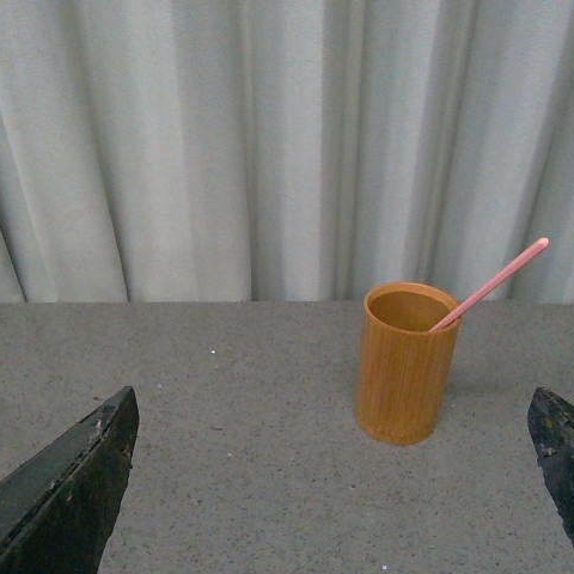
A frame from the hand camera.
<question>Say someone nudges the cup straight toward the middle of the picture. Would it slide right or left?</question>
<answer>left</answer>
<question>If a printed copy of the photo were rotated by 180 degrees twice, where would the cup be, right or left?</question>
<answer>right</answer>
